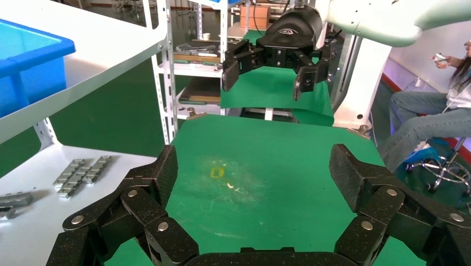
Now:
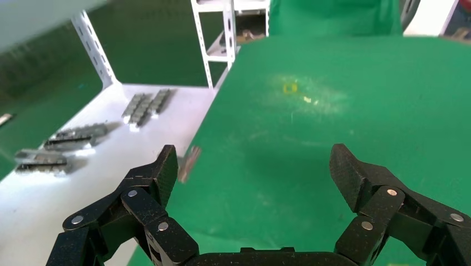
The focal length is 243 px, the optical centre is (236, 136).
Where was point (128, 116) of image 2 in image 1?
[60, 184]
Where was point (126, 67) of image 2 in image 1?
[82, 113]
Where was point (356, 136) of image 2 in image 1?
[264, 227]
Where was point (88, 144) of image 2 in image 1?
[5, 216]
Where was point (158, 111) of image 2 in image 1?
[94, 179]
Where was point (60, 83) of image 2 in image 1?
hidden
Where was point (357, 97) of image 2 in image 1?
[273, 185]
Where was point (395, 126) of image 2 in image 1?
[298, 218]
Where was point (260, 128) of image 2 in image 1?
[181, 215]
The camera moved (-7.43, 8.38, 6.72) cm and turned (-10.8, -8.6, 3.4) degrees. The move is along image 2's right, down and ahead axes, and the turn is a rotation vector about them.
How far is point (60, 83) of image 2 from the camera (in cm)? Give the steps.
In image 1: hidden, so can't triangulate
Depth ≈ 219.4 cm
